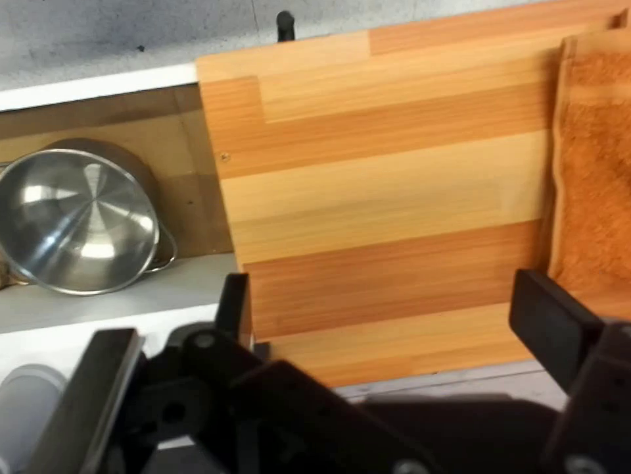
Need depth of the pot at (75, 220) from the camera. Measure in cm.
39.3 cm
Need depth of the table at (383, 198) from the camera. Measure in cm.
32.0 cm
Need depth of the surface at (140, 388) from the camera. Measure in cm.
10.2 cm
